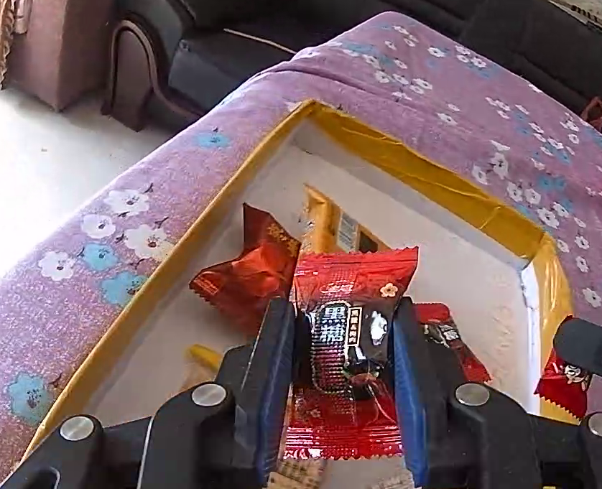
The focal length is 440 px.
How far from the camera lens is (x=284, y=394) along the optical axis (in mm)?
96

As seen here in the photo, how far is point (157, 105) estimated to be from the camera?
1286 millimetres

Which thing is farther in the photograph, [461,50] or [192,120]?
[192,120]

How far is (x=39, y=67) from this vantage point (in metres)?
1.170

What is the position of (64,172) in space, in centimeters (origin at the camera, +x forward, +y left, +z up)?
(116.0, 70.0, 19.2)

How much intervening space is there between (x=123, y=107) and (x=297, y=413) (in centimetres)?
145.9

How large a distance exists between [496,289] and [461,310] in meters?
0.046

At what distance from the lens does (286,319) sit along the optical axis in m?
0.111

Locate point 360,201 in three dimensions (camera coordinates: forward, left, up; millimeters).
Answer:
(313, -42, 31)

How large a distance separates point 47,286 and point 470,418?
0.633 feet

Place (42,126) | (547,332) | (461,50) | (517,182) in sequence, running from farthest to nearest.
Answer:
(42,126) > (461,50) > (517,182) > (547,332)

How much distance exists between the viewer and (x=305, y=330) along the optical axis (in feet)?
0.386

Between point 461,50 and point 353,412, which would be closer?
point 353,412

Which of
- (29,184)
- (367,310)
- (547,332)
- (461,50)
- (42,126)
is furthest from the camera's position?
(42,126)

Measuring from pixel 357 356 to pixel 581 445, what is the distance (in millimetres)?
61

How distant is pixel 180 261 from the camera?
195 millimetres

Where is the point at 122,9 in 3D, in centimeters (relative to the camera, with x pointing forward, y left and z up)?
(113.1, 56.1, 69.1)

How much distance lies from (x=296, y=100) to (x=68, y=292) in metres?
0.250

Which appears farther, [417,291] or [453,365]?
[417,291]

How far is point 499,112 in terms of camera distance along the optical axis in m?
0.551

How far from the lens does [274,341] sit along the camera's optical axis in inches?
3.98

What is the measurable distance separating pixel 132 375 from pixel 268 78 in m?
0.292

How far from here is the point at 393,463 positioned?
196 millimetres
